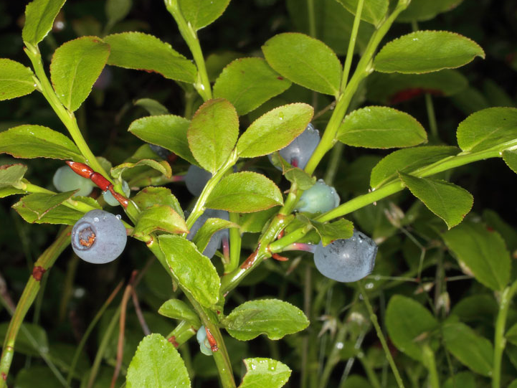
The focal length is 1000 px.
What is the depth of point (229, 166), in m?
0.135
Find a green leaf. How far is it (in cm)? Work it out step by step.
Location: (427, 52)
Opposite edges: (373, 62), (481, 48)
Span in pixels = √((481 - 373)² + (62 - 48)²) = 109 px
Physical span ≈ 1.6 cm
Depth = focal length · physical span / span in pixels = 1000 · 1.6 / 109 = 14.7 cm
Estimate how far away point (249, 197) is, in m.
0.131
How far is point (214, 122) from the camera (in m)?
0.132
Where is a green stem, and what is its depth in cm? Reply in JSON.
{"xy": [18, 321], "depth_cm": 14.5}
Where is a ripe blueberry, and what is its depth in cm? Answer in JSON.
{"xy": [346, 258], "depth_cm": 13.9}
